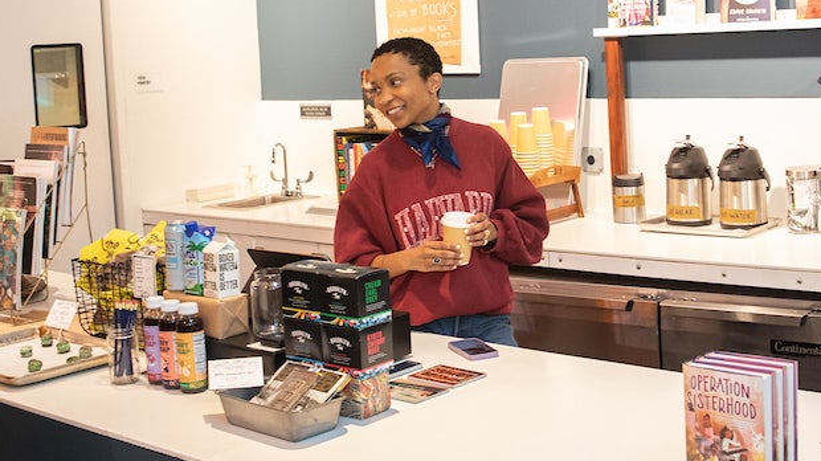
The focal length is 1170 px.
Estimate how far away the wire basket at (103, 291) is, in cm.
298.8
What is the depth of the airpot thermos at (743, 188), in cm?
423.0
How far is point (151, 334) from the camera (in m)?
2.61
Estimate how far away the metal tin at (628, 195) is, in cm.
454.7
